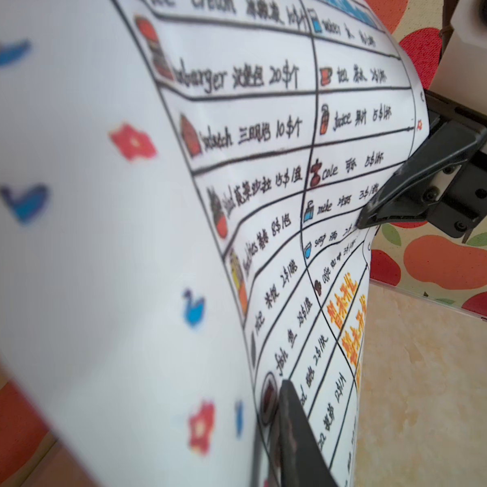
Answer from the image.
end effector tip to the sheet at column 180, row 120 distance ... 85 millimetres.
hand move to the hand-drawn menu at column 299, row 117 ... 10 millimetres right, 81 millimetres up and 33 millimetres forward.
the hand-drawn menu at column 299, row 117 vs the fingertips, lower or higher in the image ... Higher.
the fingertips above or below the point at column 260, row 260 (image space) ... Below.
